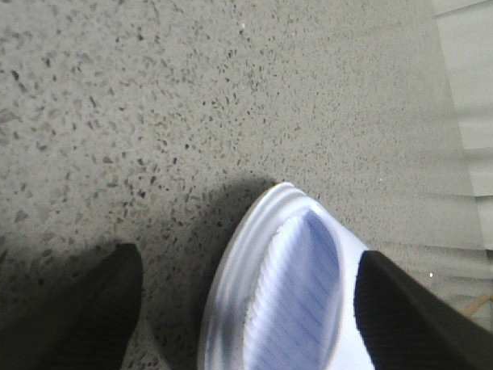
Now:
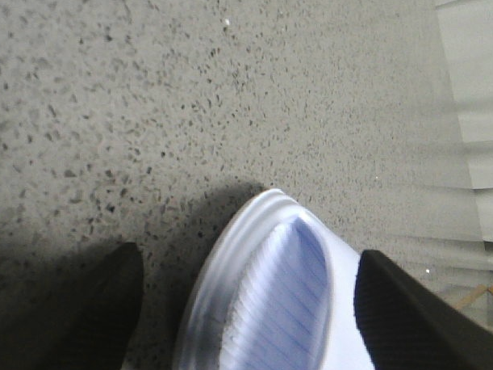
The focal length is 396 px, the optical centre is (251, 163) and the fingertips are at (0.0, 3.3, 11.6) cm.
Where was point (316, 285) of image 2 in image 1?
[326, 278]
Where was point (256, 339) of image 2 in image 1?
[271, 325]
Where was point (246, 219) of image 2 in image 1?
[262, 209]
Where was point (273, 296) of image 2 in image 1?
[287, 285]
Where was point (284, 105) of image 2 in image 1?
[294, 105]
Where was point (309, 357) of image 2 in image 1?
[320, 348]
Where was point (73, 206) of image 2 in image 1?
[110, 190]
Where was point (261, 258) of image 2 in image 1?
[276, 248]
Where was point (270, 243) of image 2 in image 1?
[284, 234]
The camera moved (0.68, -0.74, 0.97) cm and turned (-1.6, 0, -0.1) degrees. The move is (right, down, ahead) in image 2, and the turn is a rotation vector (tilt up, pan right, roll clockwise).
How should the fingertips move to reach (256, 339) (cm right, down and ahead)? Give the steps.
Same point in image 1: (271, 325)
Lens distortion: small
Corrected for the turn = (271, 325) rotated by (1.6, 0, 0.1) degrees = (271, 312)
Parallax in y = 312 - 339 = -27 px
Pixels from centre = 312 - 163 = 149 px
Depth = (focal length × move down - pixels from centre × move ahead) / parallax = (396 × (-0.74) - 149 × 0.97) / (-27) = (-293.04 - 144.53) / (-27) = -437.57 / (-27) = 16.2 cm
Right of the camera = (x - centre x) × depth / focal length = (256 - 251) × 16.2 / 396 = 0.2 cm
Down from the camera = (y - centre y) × depth / focal length = (339 - 163) × 16.2 / 396 = 7.2 cm
From the fingertips = (right, down, depth) - fingertips = (0.2, 7.2, 16.2) - (0.0, 3.3, 11.6) = (0.2, 3.9, 4.6) cm
Would closing now pinch that exact spot? no
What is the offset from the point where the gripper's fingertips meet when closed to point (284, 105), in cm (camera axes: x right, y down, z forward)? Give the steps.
Same point in image 1: (294, 105)
Lens distortion: small
Corrected for the turn = (294, 105) rotated by (1.6, 0, 0.1) degrees = (294, 94)
Parallax in y = 94 - 105 = -11 px
Pixels from centre = 94 - 163 = -69 px
Depth = (focal length × move down - pixels from centre × move ahead) / parallax = (396 × (-0.74) - (-69) × 0.97) / (-11) = (-293.04 - (-66.93)) / (-11) = -226.11 / (-11) = 20.6 cm
Right of the camera = (x - centre x) × depth / focal length = (284 - 251) × 20.6 / 396 = 1.7 cm
Down from the camera = (y - centre y) × depth / focal length = (105 - 163) × 20.6 / 396 = -3.0 cm
From the fingertips = (right, down, depth) - fingertips = (1.7, -3.0, 20.6) - (0.0, 3.3, 11.6) = (1.7, -6.3, 9.0) cm
Would closing now pinch that exact spot? no
